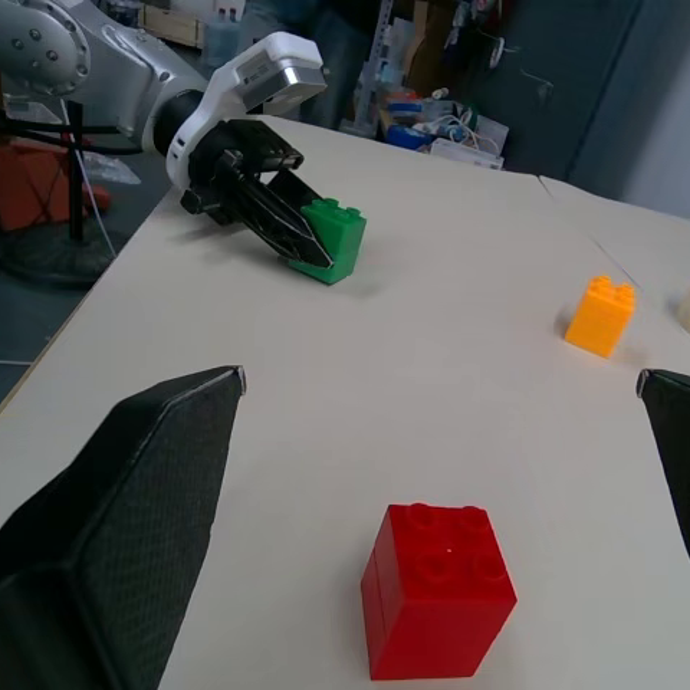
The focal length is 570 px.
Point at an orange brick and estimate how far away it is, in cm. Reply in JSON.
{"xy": [605, 309], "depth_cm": 35.1}
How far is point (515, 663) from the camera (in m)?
0.169
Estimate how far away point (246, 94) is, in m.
0.322
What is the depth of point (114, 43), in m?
0.330
